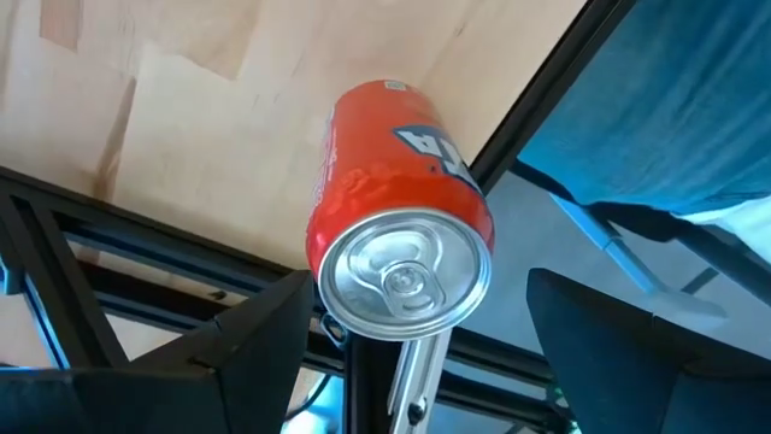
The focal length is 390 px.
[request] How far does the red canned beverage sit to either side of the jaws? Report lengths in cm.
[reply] 0.6cm left.
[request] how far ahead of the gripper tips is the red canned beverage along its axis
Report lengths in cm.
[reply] 1.4cm.
